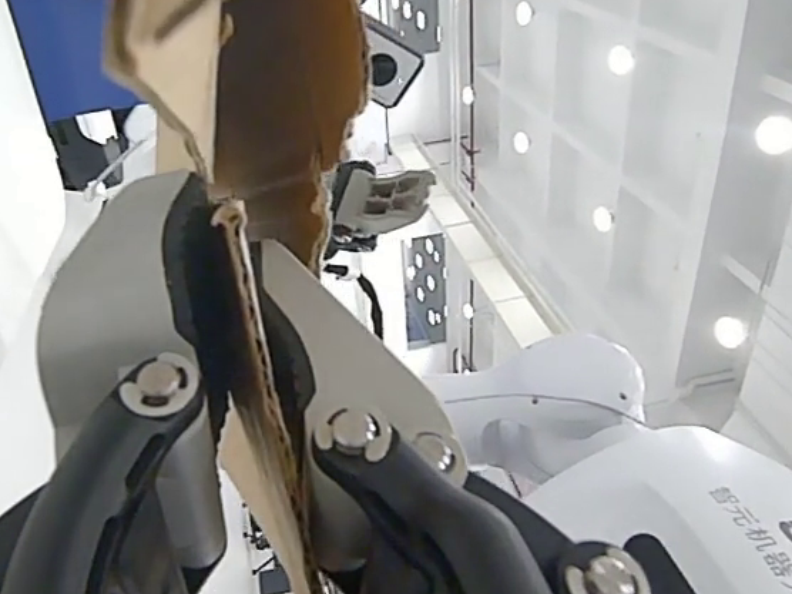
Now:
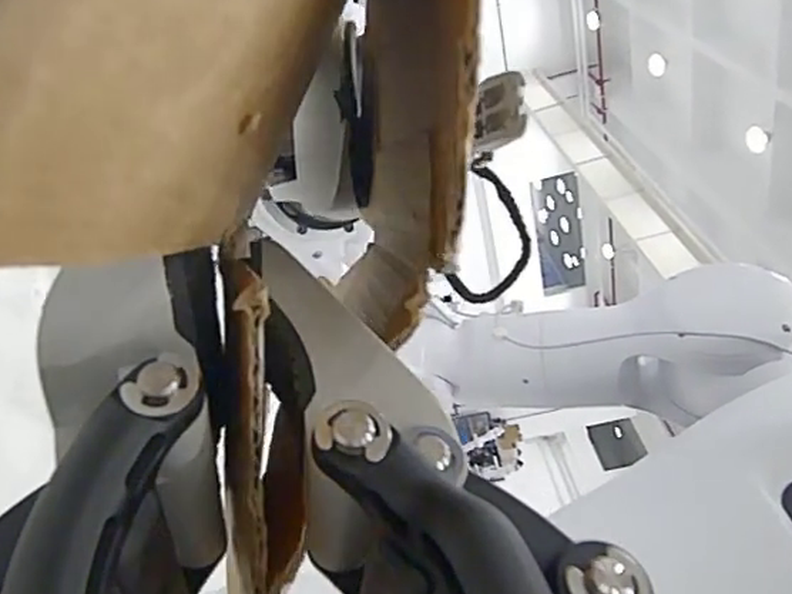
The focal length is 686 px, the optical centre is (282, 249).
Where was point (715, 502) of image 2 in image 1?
hidden
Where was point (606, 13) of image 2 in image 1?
[480, 90]
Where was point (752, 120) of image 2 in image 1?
[600, 201]
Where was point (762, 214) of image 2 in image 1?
[604, 286]
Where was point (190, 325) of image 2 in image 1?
on the gripper
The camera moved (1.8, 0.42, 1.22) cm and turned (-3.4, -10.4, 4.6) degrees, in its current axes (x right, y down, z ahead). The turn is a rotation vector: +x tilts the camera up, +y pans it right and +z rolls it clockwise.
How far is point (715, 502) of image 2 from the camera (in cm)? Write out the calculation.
In image 1: hidden, so can't triangulate
Depth by eye ≈ 37.5 cm
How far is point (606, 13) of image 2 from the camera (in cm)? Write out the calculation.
In image 1: (480, 90)
Lens distortion: small
Corrected for the turn = (480, 90) rotated by (3.4, 10.4, -4.6) degrees = (612, 11)
Parallax in x = 612 − 606 = 6 px, too small to triangulate
Depth by eye ≈ 743.7 cm
